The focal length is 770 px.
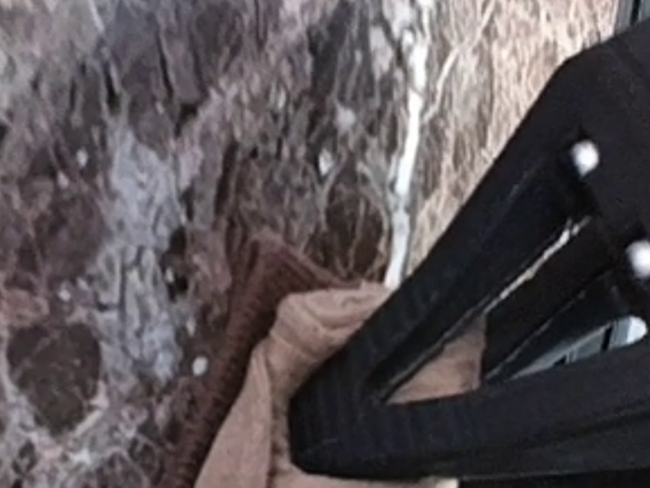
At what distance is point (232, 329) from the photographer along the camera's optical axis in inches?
5.22

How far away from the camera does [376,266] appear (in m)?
0.161

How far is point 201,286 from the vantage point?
127 millimetres

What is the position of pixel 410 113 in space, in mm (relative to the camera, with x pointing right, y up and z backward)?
(19, 29, -170)

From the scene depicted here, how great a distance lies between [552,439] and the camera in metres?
0.093

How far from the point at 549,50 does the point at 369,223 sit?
4.04 inches

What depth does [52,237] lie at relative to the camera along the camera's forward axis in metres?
0.108

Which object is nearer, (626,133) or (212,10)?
(626,133)

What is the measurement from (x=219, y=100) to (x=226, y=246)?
0.025 meters

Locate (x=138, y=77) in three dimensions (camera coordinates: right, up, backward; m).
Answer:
(-0.030, 0.027, -0.119)

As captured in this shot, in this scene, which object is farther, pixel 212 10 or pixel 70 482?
pixel 212 10

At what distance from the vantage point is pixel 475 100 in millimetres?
190

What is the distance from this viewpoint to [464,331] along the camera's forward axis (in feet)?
0.397

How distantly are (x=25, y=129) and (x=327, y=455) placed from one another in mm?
66

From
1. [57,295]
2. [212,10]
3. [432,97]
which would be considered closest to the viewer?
[57,295]

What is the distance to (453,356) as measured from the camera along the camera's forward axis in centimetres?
12.1

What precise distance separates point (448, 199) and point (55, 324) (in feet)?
0.337

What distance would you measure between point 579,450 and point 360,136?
86 millimetres

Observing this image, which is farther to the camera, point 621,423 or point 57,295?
point 57,295

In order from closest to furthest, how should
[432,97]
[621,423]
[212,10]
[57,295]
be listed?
[621,423] → [57,295] → [212,10] → [432,97]

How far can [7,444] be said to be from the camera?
0.101 m

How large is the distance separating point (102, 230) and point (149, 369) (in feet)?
0.077

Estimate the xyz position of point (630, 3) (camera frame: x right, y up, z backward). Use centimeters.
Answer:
(12.2, 9.5, -28.1)
